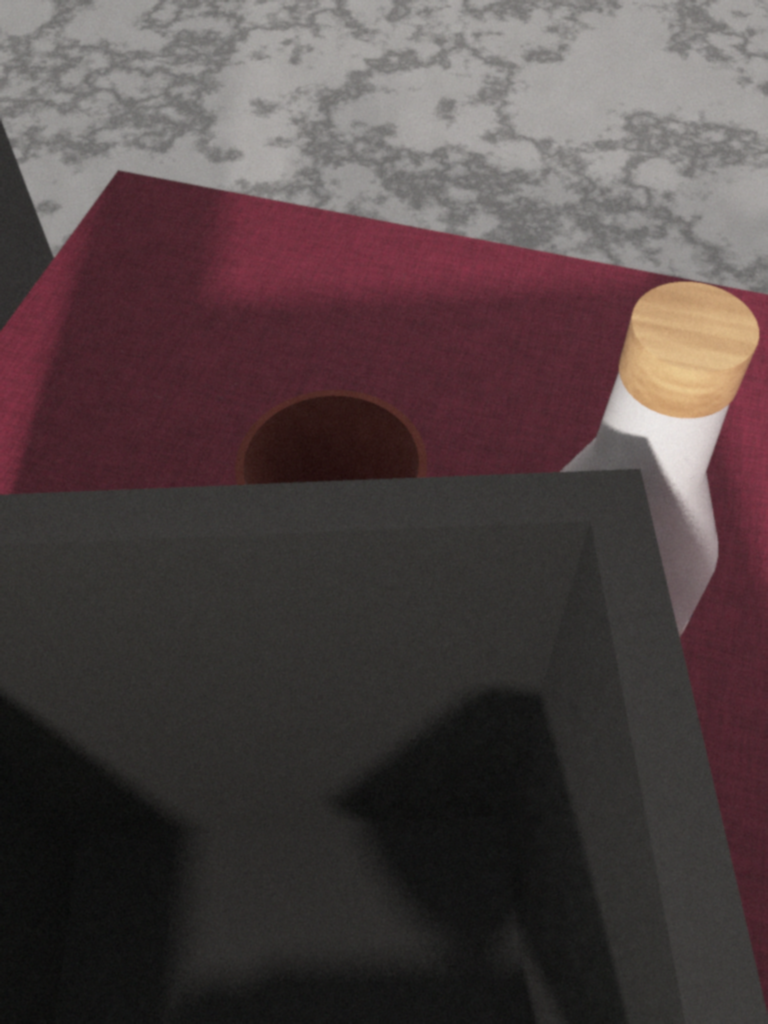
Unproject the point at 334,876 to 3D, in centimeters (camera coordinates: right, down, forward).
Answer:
(-2.0, 14.4, 38.3)

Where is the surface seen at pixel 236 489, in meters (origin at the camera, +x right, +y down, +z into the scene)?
(-0.034, -0.005, 0.222)

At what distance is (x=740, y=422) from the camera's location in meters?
0.512

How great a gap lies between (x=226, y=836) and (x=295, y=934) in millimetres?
48

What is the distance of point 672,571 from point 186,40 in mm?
2089

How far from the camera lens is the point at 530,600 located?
0.245m

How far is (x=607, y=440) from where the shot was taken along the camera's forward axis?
0.865 feet

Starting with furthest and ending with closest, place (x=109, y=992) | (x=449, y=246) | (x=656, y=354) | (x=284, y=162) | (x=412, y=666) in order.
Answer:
(x=284, y=162) → (x=449, y=246) → (x=109, y=992) → (x=412, y=666) → (x=656, y=354)

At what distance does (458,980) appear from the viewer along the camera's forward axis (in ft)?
1.185

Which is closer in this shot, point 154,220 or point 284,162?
point 154,220

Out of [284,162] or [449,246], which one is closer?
[449,246]

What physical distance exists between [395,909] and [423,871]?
1.8 cm

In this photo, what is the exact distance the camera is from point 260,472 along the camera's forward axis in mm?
380

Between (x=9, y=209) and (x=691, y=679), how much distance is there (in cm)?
55.2

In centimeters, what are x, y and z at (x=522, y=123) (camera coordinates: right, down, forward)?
(26.6, -74.6, 186.3)

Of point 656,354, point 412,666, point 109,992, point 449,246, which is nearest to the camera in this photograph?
point 656,354

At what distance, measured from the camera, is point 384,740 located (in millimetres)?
321

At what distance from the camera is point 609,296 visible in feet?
1.857

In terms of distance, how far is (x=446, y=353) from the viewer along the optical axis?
0.543 metres

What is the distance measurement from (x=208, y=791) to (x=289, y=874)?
5.6 centimetres

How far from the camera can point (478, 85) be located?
193.6 cm

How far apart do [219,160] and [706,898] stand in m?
1.833

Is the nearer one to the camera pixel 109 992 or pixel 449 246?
pixel 109 992
